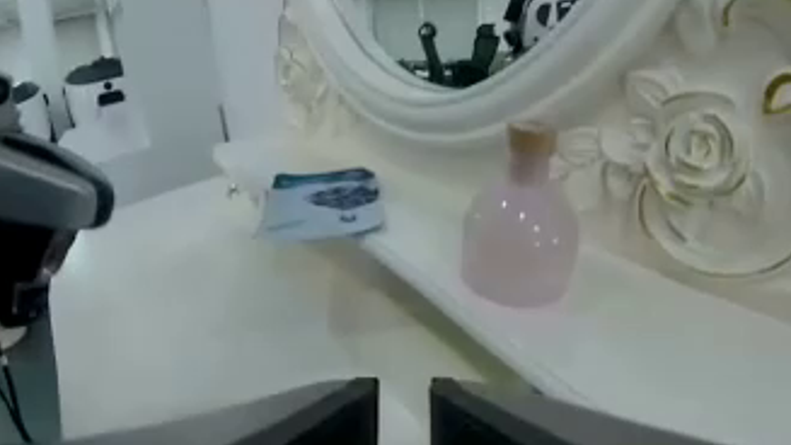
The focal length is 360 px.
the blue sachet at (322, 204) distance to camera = 13.7 in.
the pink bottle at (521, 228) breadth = 2.7 in.
